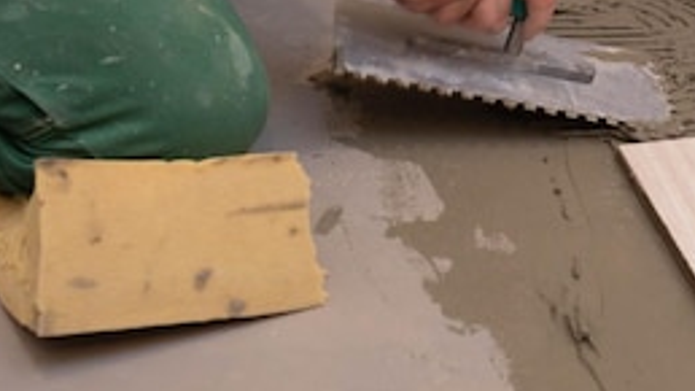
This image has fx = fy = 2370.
What distance is the notched trowel near <494, 68> from the camera at? -> 1.89 m
Looking at this picture, how long is the notched trowel near <494, 68>? -> 0.27 m
I want to know how far the yellow foam knee pad near <146, 241> is from the notched trowel near <494, 68>. -> 0.34 m
